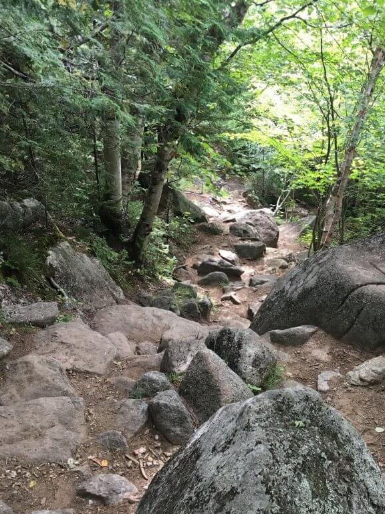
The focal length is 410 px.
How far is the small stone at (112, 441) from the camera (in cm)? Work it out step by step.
Endpoints: (96, 440), (127, 440)
Physical span: about 29.9 cm
Span in pixels = 127 - 96 = 31 px
Distance from the camera = focal length * physical span / span in pixels = 410 * 29.9 / 31 = 395.5 cm
